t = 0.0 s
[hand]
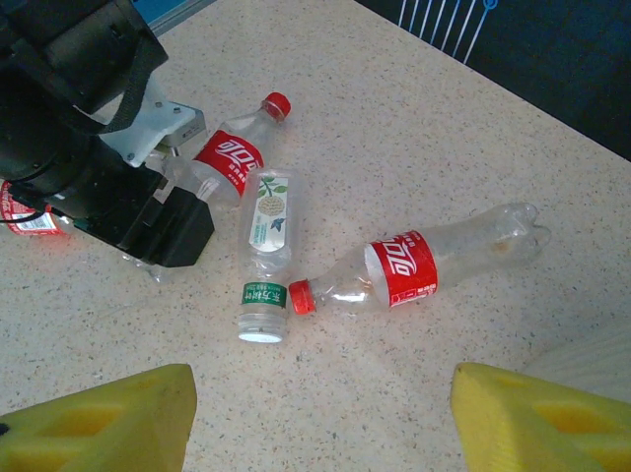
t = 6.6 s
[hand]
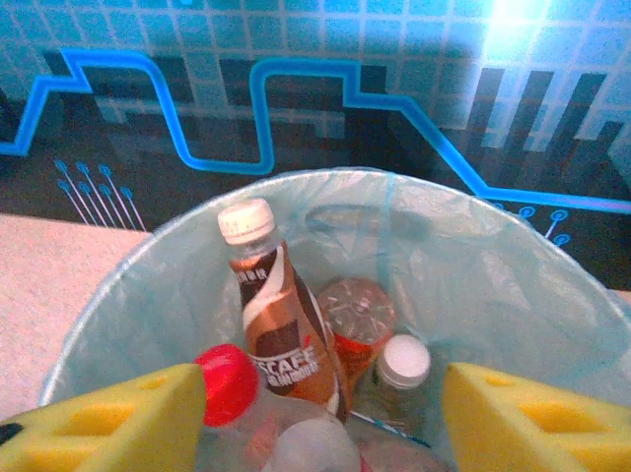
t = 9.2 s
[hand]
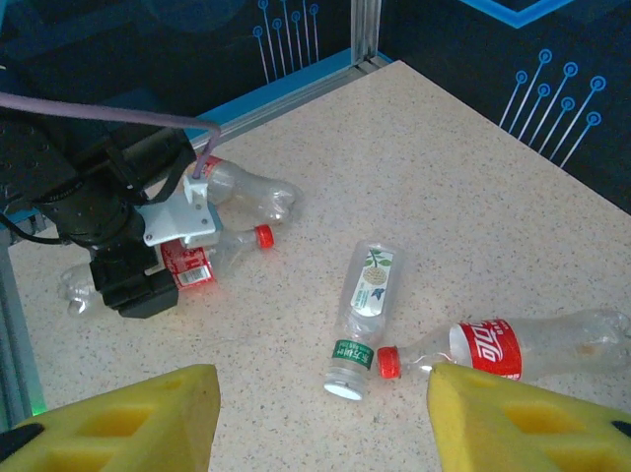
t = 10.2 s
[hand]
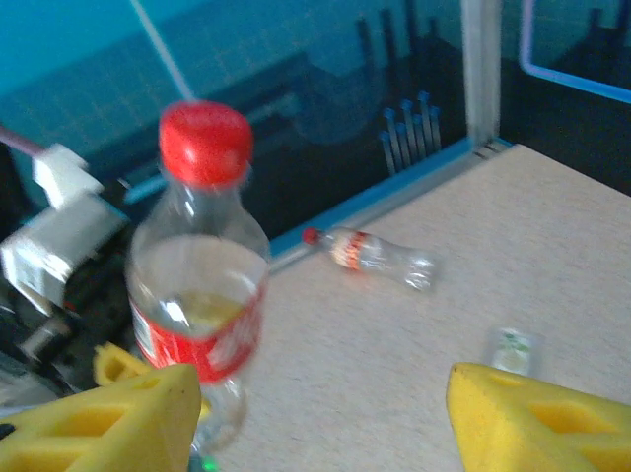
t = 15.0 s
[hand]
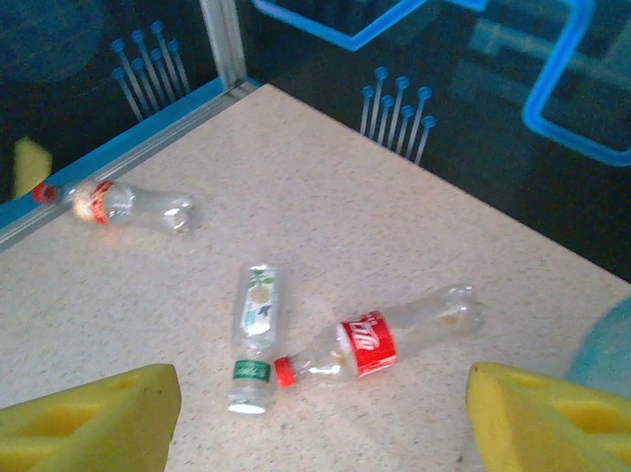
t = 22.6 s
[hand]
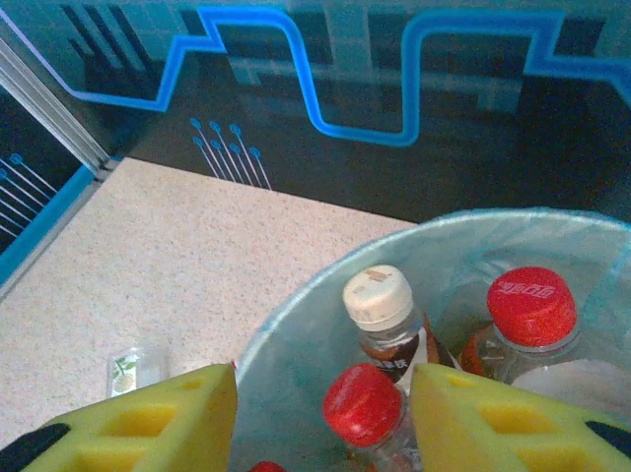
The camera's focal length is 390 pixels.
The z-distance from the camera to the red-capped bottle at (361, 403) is 0.146 meters.
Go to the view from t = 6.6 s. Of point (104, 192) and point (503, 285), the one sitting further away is point (104, 192).
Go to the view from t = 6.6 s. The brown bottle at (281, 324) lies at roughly 0.233 meters from the camera.
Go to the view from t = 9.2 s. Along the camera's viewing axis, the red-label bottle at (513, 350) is 0.349 meters out.
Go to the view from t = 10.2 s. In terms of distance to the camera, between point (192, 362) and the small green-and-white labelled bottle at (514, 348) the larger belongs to the small green-and-white labelled bottle at (514, 348).
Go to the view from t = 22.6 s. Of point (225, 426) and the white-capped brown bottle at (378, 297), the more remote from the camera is the white-capped brown bottle at (378, 297).
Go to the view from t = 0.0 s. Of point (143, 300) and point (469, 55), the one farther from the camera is point (469, 55).
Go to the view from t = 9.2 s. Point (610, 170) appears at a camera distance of 0.487 meters.
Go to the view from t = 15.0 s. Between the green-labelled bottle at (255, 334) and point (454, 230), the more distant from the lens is point (454, 230).
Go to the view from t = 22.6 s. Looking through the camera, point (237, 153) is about 0.589 meters away.
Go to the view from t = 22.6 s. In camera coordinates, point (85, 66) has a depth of 0.570 meters.
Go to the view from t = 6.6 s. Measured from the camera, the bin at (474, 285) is 0.246 meters away.
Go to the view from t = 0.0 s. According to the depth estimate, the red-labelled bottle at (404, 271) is 0.328 meters from the camera.
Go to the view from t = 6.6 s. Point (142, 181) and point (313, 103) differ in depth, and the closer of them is point (313, 103).
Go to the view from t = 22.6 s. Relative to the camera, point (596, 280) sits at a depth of 0.195 meters.
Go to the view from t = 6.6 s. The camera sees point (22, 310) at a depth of 0.545 meters.
